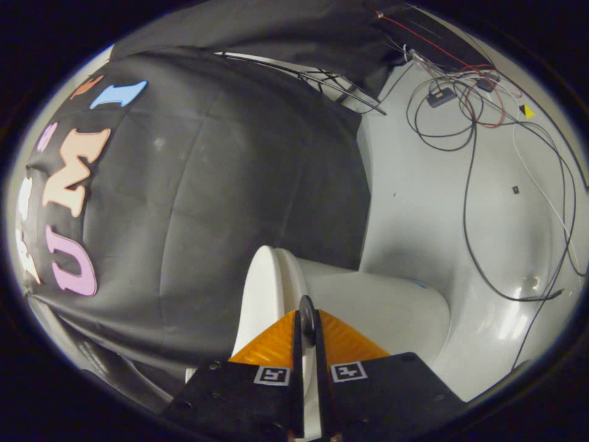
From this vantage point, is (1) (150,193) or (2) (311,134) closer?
(1) (150,193)

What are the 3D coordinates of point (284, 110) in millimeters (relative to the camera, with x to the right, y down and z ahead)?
(-42, -441, 584)

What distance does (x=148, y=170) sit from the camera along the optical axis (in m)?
0.48

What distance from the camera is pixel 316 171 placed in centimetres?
61.8

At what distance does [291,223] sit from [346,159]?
32.5cm

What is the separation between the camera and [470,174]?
0.844 feet

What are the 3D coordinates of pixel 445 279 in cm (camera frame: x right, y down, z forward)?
(27.3, 12.1, 26.7)

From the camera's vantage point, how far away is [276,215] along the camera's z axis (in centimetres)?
59.3

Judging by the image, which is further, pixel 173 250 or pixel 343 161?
pixel 343 161

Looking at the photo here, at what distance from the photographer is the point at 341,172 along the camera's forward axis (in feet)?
2.11

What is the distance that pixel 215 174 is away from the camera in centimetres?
54.0

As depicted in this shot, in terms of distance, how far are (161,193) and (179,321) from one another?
1.660ft

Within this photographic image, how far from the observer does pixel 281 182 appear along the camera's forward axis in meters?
0.59

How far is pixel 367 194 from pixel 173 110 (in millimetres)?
780

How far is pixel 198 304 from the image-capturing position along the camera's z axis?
546mm

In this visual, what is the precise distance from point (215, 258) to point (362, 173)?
598 mm
